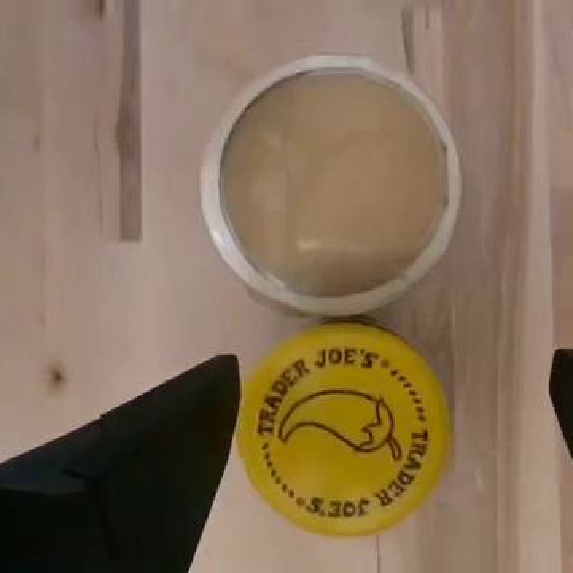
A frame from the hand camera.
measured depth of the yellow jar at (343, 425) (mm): 112
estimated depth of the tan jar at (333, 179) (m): 0.115
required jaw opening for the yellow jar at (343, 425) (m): 0.047
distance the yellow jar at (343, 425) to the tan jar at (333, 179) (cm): 5.4
